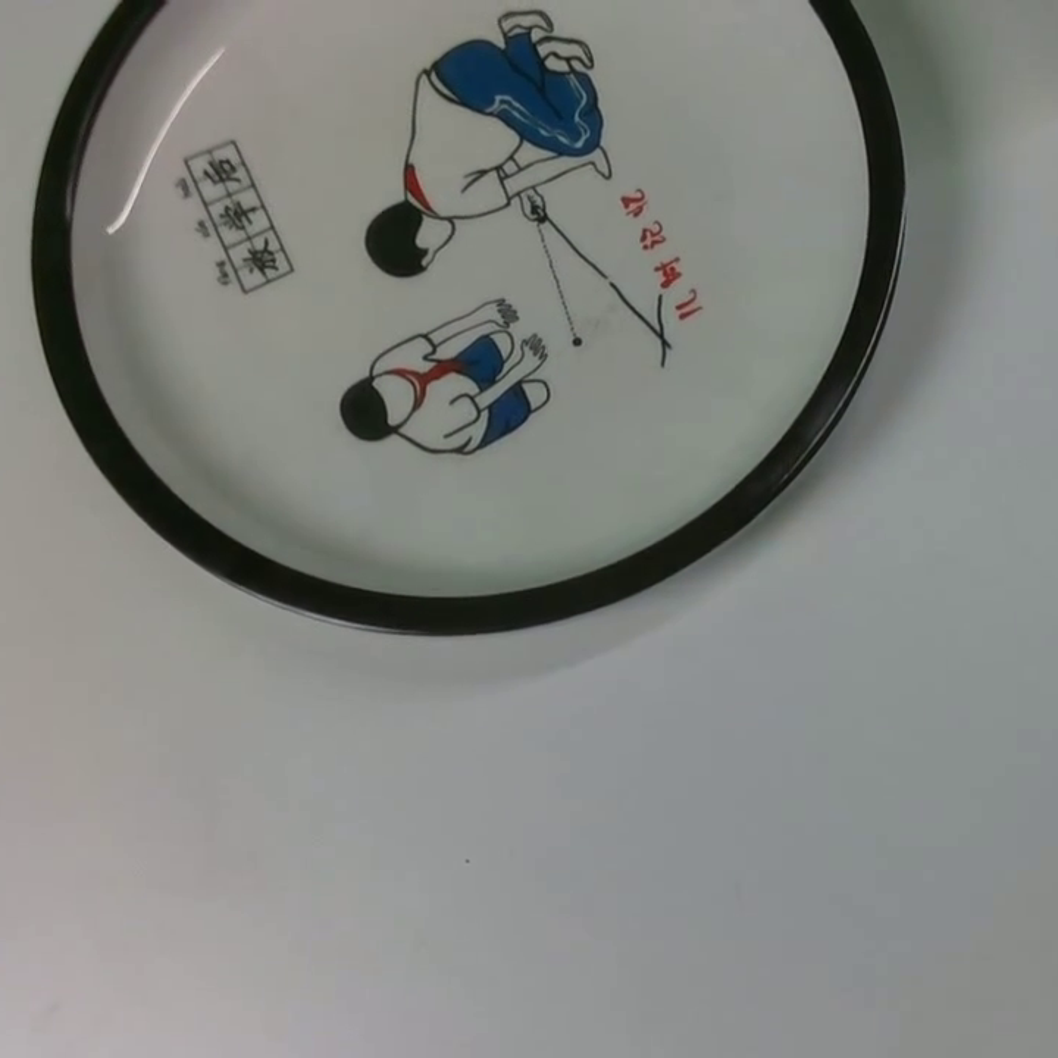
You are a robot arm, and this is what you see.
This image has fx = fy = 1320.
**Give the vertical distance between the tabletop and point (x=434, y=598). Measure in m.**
0.023 m

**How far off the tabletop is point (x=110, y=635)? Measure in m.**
0.000 m

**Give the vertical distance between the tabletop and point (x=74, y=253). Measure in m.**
0.021 m

